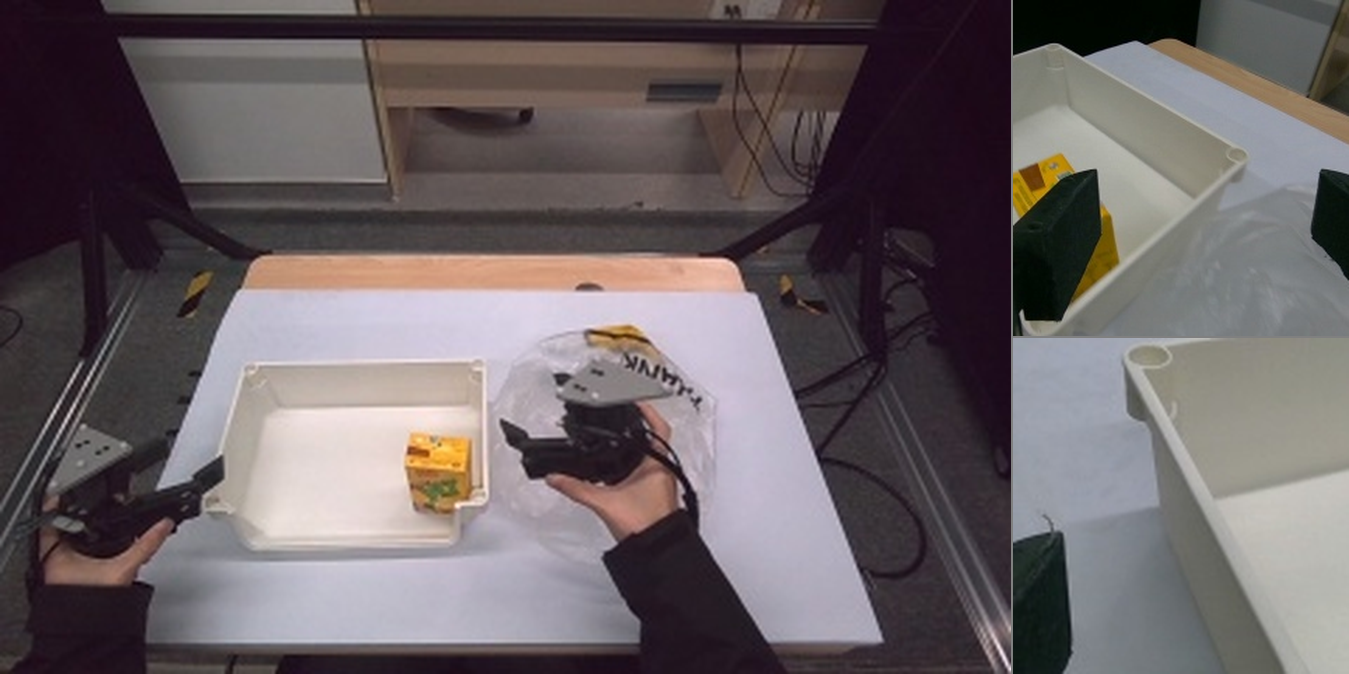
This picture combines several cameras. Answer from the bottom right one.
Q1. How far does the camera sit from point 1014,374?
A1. 35 centimeters

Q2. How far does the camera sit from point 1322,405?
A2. 26 centimeters

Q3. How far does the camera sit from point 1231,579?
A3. 16 centimeters

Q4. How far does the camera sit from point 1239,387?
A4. 24 centimeters

